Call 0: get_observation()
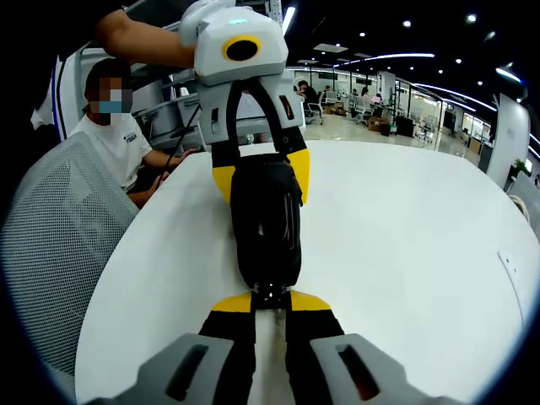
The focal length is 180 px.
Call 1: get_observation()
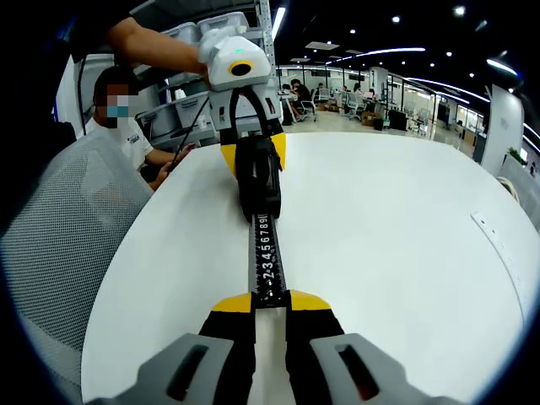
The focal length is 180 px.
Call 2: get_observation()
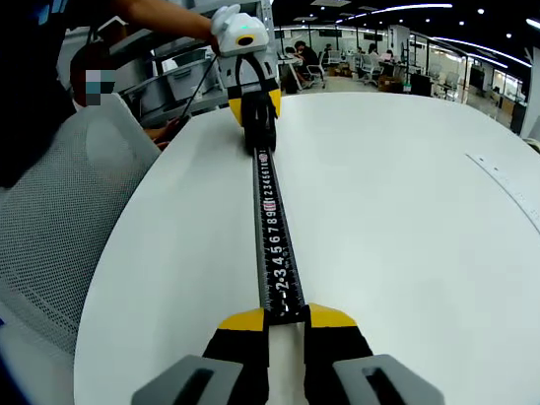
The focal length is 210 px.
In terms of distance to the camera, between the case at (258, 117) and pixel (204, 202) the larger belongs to the case at (258, 117).
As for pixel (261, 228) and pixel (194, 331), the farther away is pixel (261, 228).
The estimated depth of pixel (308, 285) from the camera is 14 cm.
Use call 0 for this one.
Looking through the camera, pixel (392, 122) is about 326 cm away.
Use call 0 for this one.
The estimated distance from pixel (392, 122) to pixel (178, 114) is 447 cm.
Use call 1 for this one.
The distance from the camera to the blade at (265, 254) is 14 cm.
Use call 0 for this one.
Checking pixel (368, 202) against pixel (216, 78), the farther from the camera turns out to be pixel (368, 202).
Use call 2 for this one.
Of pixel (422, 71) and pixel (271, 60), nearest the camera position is pixel (271, 60).
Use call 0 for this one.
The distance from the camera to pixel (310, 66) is 443 cm.
